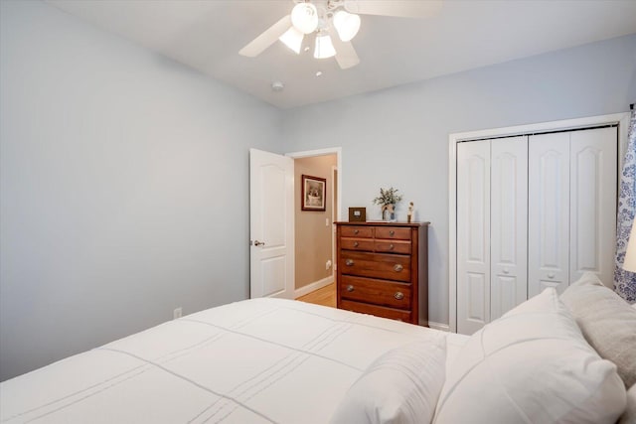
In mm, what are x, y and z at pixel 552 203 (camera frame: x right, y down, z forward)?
(2015, -77, 2516)

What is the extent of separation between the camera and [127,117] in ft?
7.69

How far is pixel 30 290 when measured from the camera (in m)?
1.86

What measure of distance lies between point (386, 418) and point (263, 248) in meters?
2.98

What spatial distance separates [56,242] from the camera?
1.97 metres

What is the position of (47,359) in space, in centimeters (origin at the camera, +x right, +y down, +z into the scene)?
(-179, 98, 193)

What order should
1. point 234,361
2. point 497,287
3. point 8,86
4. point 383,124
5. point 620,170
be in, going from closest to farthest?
point 234,361 → point 8,86 → point 620,170 → point 497,287 → point 383,124

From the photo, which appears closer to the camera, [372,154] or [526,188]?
[526,188]

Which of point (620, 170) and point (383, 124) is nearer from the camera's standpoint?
point (620, 170)

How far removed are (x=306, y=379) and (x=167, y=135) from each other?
243 cm

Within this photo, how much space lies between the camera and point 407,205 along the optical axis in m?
3.15

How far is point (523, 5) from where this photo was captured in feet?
6.37

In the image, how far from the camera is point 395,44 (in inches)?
94.0

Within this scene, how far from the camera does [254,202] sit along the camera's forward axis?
3.40 m

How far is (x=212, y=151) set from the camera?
303 cm

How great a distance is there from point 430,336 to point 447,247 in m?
1.79

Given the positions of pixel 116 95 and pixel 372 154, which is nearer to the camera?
pixel 116 95

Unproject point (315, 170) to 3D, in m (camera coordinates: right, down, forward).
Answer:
(-0.04, -0.68, 4.75)

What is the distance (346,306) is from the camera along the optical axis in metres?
2.96

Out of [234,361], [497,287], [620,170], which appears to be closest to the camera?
[234,361]

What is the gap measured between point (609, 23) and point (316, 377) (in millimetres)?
3085

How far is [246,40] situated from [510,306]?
327 cm

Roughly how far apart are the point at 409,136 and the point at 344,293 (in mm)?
1799
